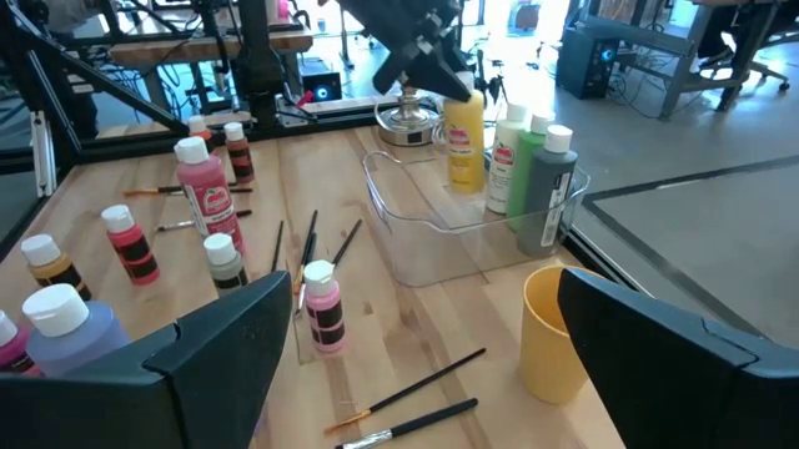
(1) Looking from the gripper camera, is the yellow paint bottle at column 462, row 112 or the white cap at column 54, row 307 the one farther from the fingertips?
Solution: the yellow paint bottle
(2) Pick the green paint bottle at column 533, row 137 as your reference: is the white cap at column 54, row 307 to the left or to the right in the frame?
Solution: left
(3) Is the white cap at column 54, row 307 at a smaller or larger distance from the camera than the green paint bottle at column 533, row 137? Say closer or farther.
Solution: closer
(4) In the image, to move the white cap at column 54, row 307 to the green paint bottle at column 533, row 137, is the direction down or up?
Solution: up
